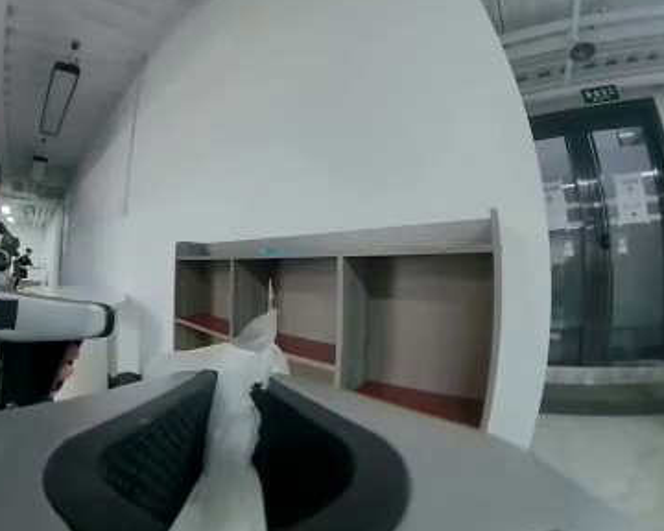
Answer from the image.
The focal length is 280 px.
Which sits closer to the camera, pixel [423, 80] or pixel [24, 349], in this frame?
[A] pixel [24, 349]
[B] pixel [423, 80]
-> A
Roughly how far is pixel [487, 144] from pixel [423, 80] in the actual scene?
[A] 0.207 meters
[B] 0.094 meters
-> A
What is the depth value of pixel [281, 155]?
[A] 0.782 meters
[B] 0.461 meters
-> A
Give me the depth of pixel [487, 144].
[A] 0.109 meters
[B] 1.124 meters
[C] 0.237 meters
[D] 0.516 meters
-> D
